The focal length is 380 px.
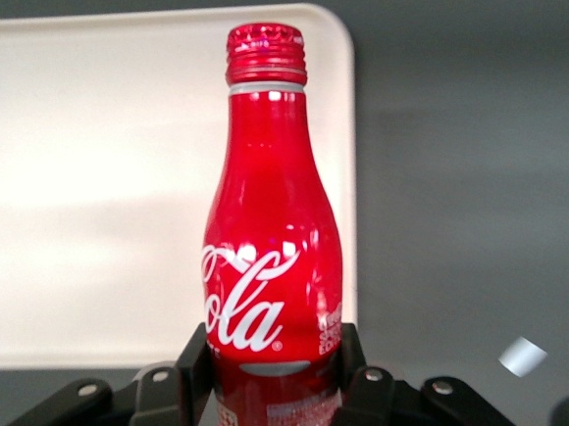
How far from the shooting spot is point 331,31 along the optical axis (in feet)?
0.888

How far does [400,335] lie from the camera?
308 millimetres

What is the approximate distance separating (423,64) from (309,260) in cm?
22.1

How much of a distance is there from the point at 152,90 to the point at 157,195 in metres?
0.080

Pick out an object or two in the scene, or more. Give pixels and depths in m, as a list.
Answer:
- coke bottle [271, 241]: 0.116 m
- small white scrap [521, 356]: 0.306 m
- pale beige tray [95, 172]: 0.299 m

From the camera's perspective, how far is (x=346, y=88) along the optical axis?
0.908ft

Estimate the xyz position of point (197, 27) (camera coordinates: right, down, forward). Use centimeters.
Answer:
(-6.4, -13.7, 27.8)

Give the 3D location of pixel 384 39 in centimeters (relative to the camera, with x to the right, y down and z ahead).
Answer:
(7.3, -12.8, 27.3)

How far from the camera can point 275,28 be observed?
12.0 cm

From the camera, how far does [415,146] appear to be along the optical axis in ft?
0.932

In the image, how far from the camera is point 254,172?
0.120 m

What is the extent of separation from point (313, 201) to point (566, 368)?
1.050 feet

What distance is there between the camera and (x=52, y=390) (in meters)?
0.331

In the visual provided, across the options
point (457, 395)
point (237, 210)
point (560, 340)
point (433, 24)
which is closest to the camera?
point (457, 395)

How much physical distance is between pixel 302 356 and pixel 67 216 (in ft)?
0.855

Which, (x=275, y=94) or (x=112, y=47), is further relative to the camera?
(x=112, y=47)

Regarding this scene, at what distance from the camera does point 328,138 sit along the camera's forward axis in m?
0.282

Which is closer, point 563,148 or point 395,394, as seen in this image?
point 395,394
